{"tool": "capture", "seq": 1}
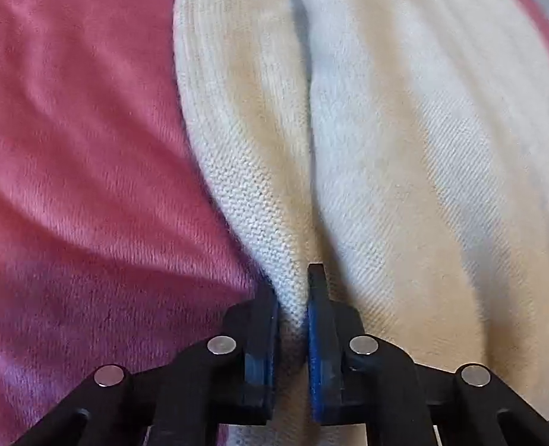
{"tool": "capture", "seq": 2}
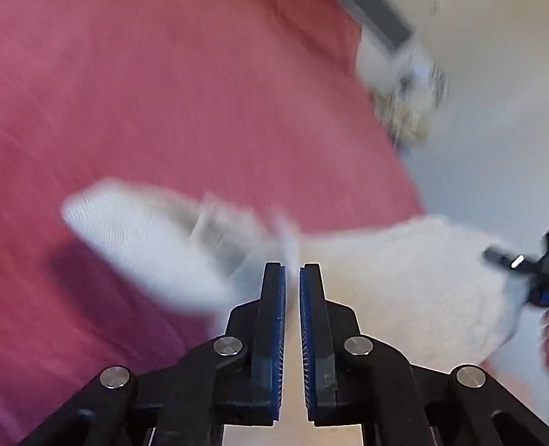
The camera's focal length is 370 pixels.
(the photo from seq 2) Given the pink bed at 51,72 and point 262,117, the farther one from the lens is point 262,117.
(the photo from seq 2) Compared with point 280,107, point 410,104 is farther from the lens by 132 cm.
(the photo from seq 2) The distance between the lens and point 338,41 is 157 cm.
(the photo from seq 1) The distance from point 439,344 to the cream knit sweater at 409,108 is 10 cm.
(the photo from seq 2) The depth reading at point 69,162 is 34 cm.
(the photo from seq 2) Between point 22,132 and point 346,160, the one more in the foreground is point 22,132.
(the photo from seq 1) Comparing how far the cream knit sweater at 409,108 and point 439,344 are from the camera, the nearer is point 439,344.
